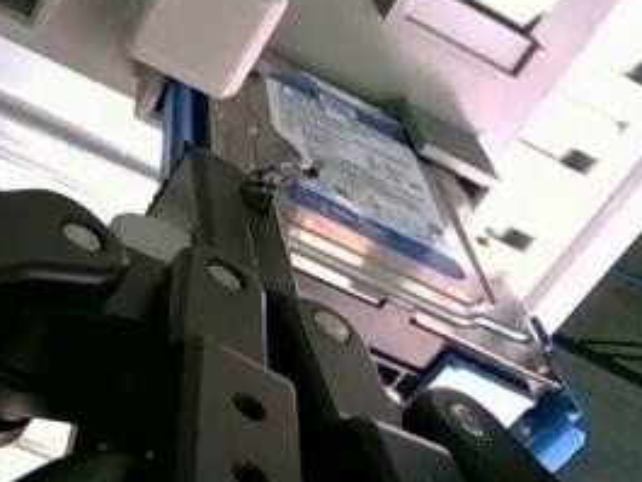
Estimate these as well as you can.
### Is the disk @ [364, 180] at less than 14 centimeters from the camera?
No

### Is it the point at [391, 376] or the point at [132, 168] that's closer to the camera?
The point at [391, 376]

### Camera distance of the point at [594, 316]?
147.0 centimeters

